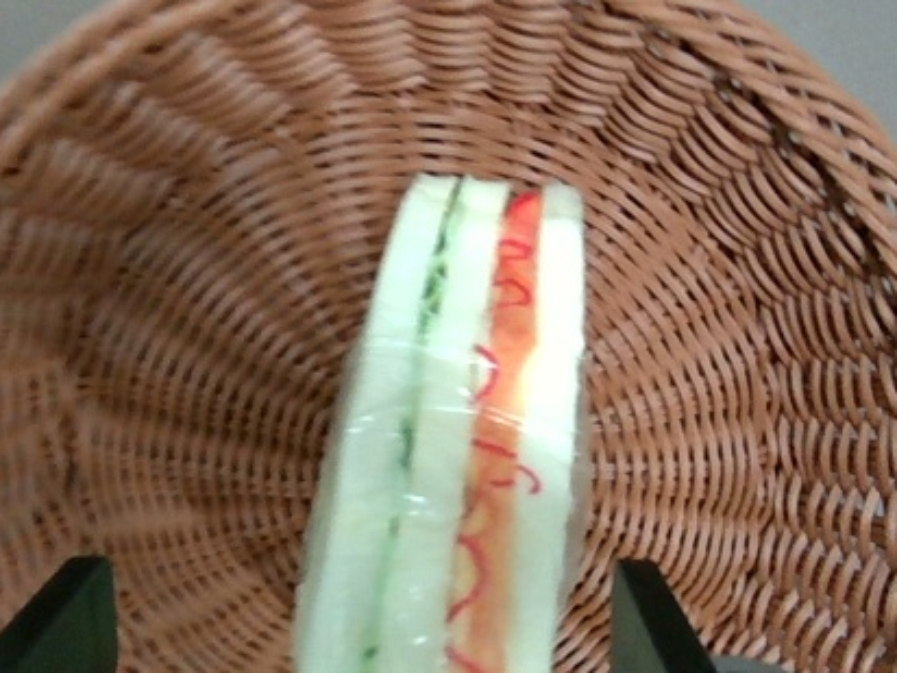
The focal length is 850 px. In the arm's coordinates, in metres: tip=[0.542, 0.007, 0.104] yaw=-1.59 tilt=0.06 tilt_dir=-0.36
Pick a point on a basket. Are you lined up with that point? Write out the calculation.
Basket: at (125, 290)
Spot straight below the gripper: (370, 571)
Offset right in the picture ~ -0.075 m
Offset up in the picture ~ 0.047 m
Picture right, in the arm's axes = (cos(yaw), sin(yaw)) = (cos(-1.59), sin(-1.59)) = (-0.019, -1.000)
Picture up, in the arm's axes = (-sin(yaw), cos(yaw)) = (1.000, -0.019)
Move = offset right * picture right + offset up * picture up = -0.075 * (-0.019, -1.000) + 0.047 * (1.000, -0.019) = (0.048, 0.074) m
Goal = tip + move = (0.542, 0.007) + (0.048, 0.074) = (0.590, 0.081) m
Distance to move = sqrt(0.048**2 + 0.074**2) = 0.088 m
Lined up (within 0.02 m)? 0.088 >= 0.02, so no
